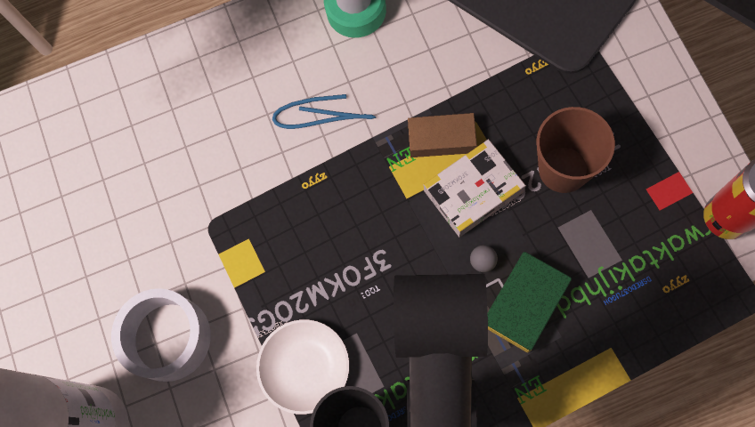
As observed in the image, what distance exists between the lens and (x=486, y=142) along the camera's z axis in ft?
3.114

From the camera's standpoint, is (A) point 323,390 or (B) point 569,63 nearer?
(A) point 323,390

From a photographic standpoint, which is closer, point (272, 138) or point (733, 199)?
point (733, 199)

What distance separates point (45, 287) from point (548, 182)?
0.584 meters

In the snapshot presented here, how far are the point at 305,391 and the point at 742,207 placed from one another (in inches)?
19.17

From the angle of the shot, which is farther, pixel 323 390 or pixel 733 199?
pixel 323 390

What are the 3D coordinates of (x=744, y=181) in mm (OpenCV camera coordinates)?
(352, -31, 810)

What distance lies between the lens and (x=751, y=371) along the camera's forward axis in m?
1.549

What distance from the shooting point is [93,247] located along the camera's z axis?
979 mm

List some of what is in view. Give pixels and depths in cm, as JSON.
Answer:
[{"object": "box", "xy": [474, 188], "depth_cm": 93.6}, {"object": "ball", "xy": [483, 258], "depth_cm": 91.1}]

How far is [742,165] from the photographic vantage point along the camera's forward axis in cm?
95.1

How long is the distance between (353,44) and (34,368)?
0.526m

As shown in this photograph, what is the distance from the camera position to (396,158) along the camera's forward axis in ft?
3.216

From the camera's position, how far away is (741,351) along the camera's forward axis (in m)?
1.560

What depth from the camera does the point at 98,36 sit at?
72.17 inches

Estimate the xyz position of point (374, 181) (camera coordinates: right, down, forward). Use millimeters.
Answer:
(-4, -38, 975)

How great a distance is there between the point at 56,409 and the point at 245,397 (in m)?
0.222

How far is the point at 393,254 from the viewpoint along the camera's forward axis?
0.950m
